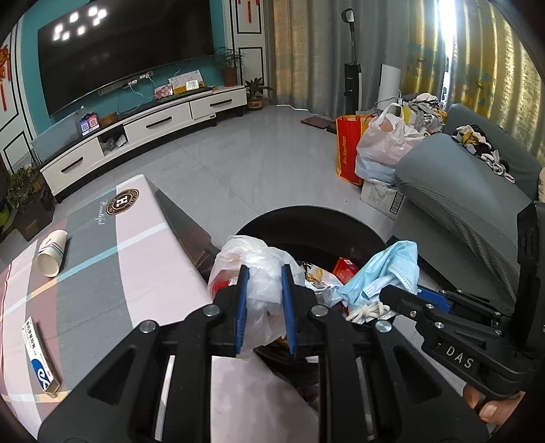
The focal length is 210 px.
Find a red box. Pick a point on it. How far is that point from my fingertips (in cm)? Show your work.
Where the fingertips would meet: pixel (263, 273), depth: about 13.1 cm
Red box: pixel (345, 270), depth: about 30.6 cm
Ahead = object depth - fingertip depth = 30.6 - 13.1 = 17.5 cm
Right of the fingertips: about 12.8 cm
Down from the fingertips: about 4.5 cm
Distance = sqrt(ahead^2 + right^2 + down^2) = sqrt(17.5^2 + 12.8^2 + 4.5^2) = 22.1 cm
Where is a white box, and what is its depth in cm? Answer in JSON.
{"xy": [383, 197], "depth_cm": 84.0}
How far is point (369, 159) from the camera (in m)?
0.801
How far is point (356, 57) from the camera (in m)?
1.229
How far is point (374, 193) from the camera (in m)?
0.874
